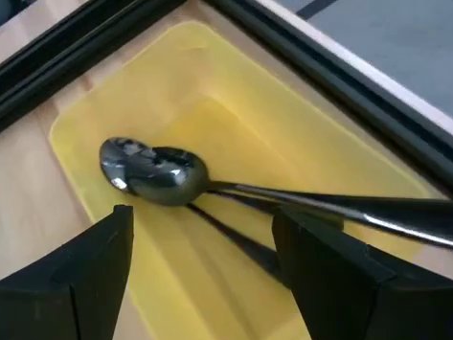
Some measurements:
Horizontally, the dark shiny spoon at <164, 177> is offset from the gripper to the left.
Along the gripper's pointing direction, the dark shiny spoon at <164, 177> lies ahead of the fingertips by 9.5 cm.
